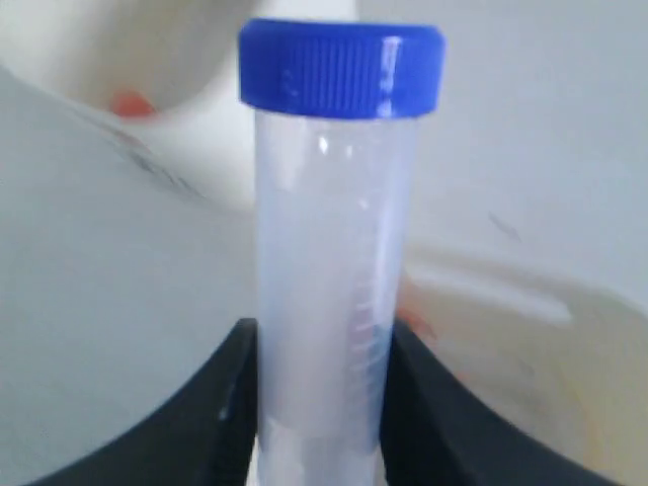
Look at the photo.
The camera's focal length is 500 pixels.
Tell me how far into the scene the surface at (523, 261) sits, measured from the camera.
35.6 cm.

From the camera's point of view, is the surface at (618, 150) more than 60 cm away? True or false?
False.

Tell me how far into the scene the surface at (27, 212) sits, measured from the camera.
44.7 cm.

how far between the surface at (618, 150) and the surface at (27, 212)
48.6 cm.

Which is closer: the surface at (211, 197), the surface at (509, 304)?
The surface at (509, 304).

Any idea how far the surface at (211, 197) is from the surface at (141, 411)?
17.0 cm.

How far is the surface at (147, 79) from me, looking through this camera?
44.9 cm.

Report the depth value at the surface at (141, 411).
37.0 cm.

